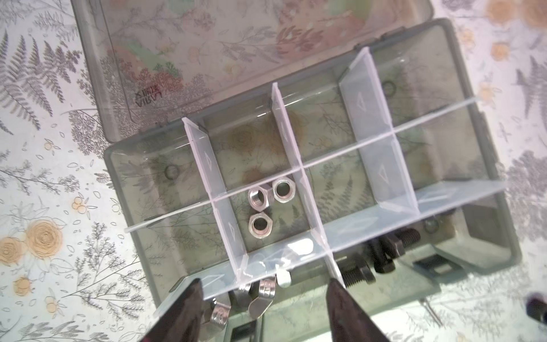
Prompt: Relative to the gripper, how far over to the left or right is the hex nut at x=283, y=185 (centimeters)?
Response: Right: 1.7 cm

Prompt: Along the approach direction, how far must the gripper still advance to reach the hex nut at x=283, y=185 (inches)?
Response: 4.3 in

